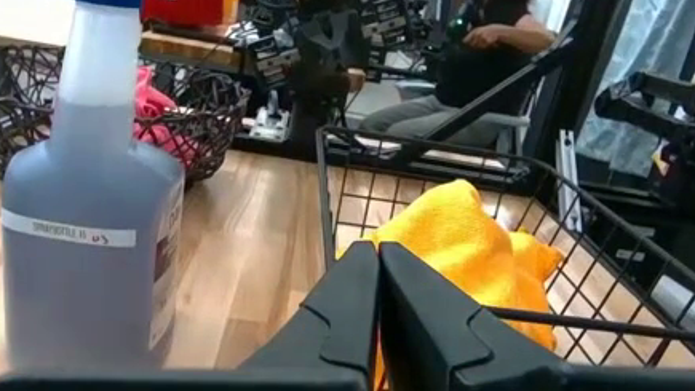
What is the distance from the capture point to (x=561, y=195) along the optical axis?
29.60 inches

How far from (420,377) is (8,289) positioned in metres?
0.29

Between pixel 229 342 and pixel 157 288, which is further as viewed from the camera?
pixel 229 342

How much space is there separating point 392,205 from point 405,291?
1.908 feet

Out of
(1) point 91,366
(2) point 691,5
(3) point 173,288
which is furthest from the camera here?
(2) point 691,5

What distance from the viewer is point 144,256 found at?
0.28 meters

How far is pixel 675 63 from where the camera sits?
8.740 feet

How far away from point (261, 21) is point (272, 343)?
0.65 m

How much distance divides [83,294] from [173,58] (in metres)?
1.61

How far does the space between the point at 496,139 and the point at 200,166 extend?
80.81 inches

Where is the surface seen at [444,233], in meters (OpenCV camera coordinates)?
(0.063, 0.025, 0.339)

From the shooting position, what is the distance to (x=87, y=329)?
288 mm

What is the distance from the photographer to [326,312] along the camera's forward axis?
2.91 inches

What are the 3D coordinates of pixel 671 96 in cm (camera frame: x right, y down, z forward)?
(52.7, -16.2, 84.4)

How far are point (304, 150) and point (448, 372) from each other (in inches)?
28.24

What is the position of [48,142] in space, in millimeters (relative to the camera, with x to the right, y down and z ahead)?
(-158, -28, 266)

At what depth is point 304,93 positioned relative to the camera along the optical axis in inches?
29.17

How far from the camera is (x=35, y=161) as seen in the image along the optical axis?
266mm

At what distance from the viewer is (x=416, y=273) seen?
3.46 inches

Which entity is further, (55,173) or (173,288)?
(173,288)

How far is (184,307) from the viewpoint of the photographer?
397 millimetres

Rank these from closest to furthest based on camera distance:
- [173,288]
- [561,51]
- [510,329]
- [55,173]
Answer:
[510,329] → [55,173] → [173,288] → [561,51]
